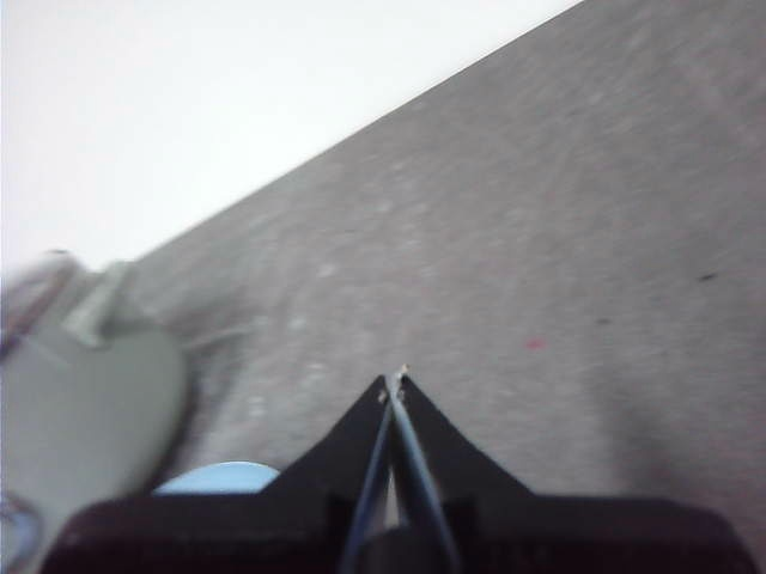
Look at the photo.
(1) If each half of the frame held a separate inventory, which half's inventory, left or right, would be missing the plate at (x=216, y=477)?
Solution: right
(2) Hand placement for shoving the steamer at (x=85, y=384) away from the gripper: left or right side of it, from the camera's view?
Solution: right
